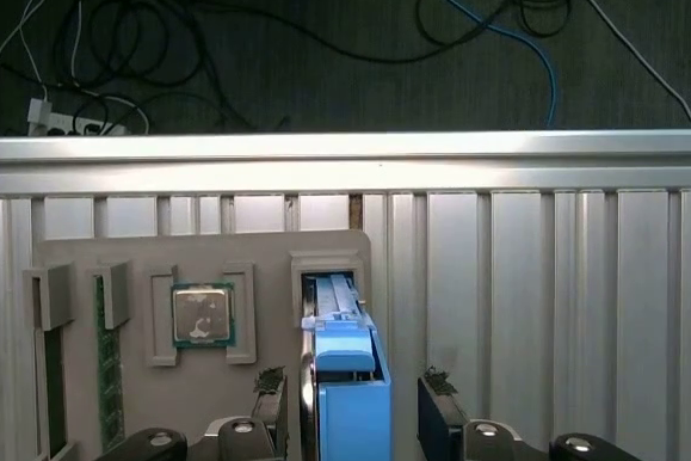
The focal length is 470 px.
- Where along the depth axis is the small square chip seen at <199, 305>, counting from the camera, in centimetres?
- About 27.3 centimetres.
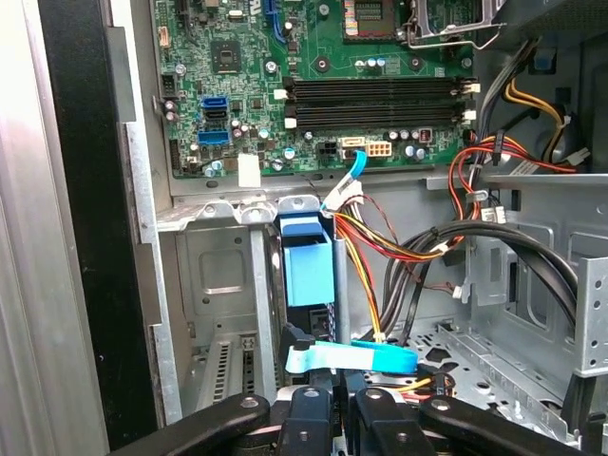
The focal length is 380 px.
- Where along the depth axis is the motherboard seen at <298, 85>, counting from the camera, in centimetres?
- About 28.5 centimetres.
